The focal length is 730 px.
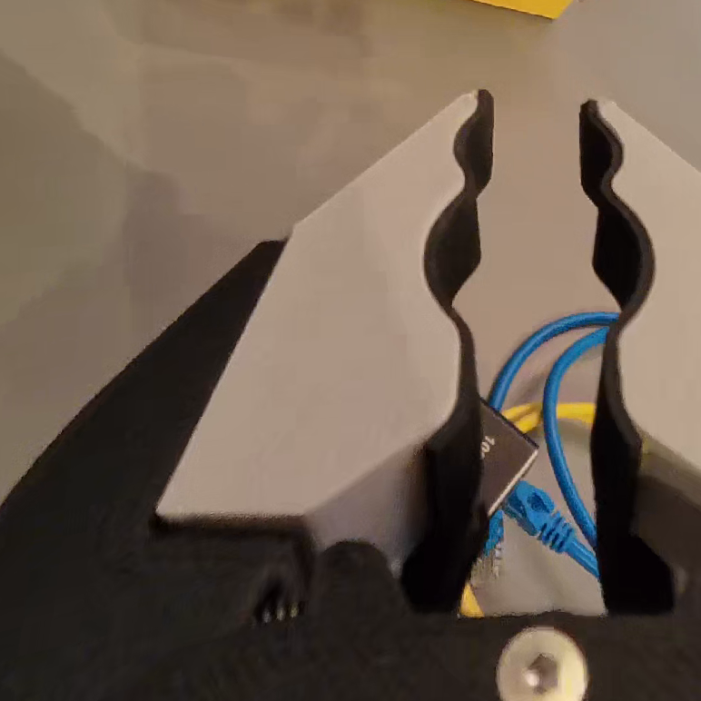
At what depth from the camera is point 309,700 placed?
0.188 feet

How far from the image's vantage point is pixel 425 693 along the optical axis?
0.056m

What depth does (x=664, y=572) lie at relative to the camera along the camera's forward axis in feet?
1.008

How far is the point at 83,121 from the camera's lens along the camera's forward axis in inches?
13.57

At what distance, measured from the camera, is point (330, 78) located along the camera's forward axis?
0.387 metres

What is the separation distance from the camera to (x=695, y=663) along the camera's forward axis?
0.053m

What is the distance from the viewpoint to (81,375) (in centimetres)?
30.6

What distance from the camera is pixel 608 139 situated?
10.6 centimetres
